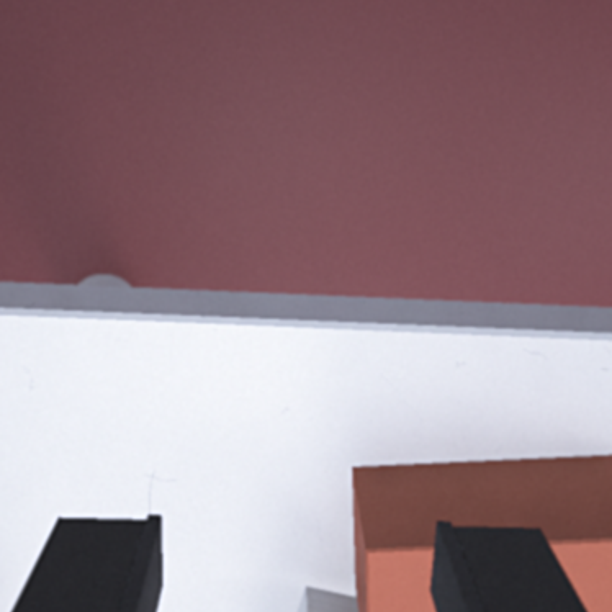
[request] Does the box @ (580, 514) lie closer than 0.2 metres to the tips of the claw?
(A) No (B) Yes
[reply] (B) Yes
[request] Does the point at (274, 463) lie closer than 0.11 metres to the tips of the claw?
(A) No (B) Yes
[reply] (A) No
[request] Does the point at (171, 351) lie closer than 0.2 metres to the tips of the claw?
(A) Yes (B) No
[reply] (A) Yes
